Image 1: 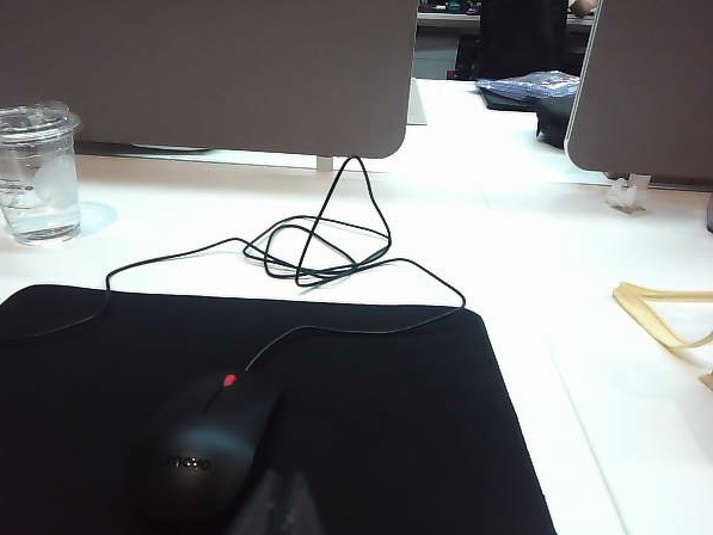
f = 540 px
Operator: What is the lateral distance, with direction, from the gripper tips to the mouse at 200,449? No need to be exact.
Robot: left: 58 millimetres
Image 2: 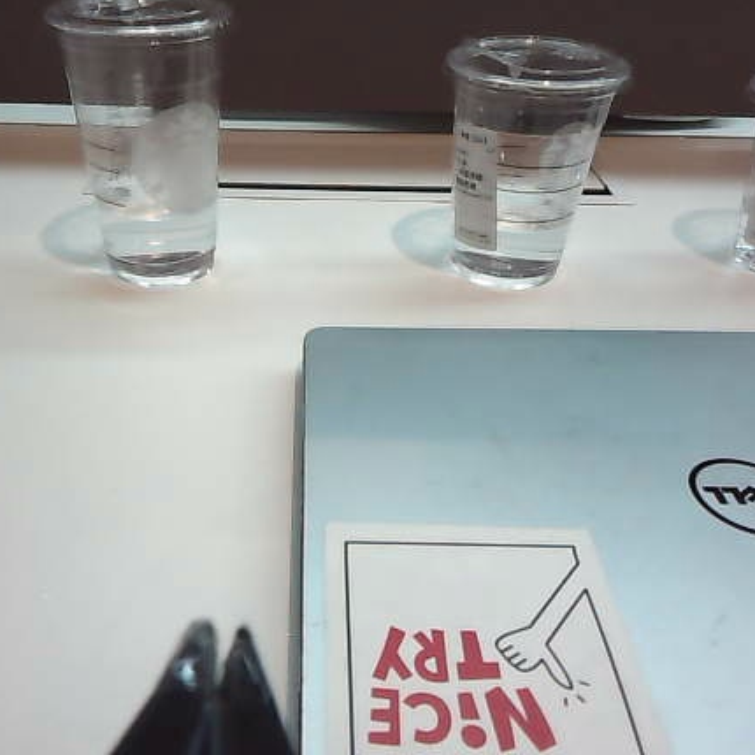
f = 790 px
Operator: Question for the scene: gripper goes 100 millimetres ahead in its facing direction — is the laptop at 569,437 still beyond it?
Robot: yep
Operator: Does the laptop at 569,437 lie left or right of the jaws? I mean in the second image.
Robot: right
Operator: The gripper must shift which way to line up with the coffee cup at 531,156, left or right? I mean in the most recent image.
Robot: right
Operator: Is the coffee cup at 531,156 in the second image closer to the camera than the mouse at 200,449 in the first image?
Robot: nope
